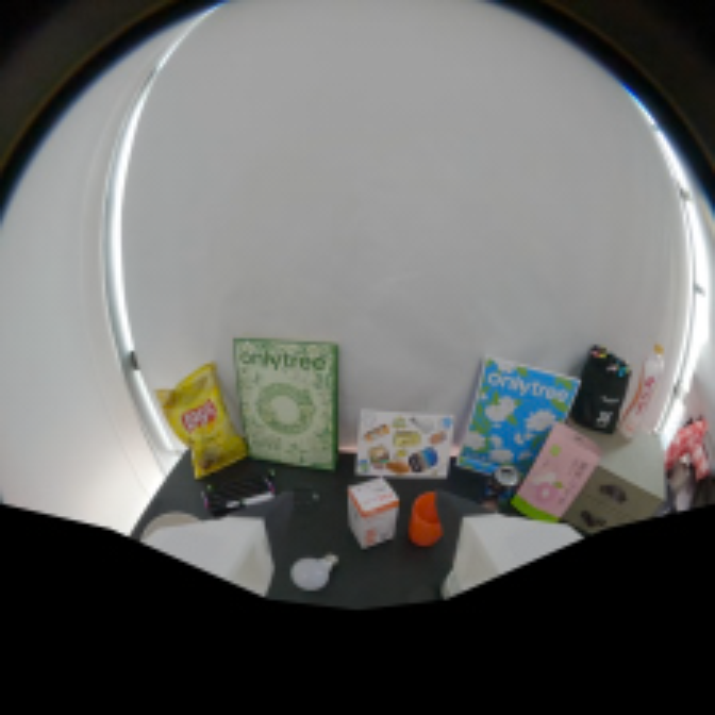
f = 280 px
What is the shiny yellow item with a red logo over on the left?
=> It is a yellow snack bag, which looks like a bag of chips.
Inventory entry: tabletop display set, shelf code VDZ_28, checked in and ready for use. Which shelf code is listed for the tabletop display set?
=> The listed shelf code is VDZ_28.
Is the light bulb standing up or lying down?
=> The light bulb is lying on its side on the table.
Does the gap between the lens and pixel column 531, row 426 exceed 300 mm?
=> Yes
Distance of the green Onlytree box near column 288, row 400 relative to the white blob near column 314, row 569, in millimeters?
=> 322 mm
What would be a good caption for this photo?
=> A wide-angle view of assorted packages and household items arranged on a dark table against a pale backdrop.
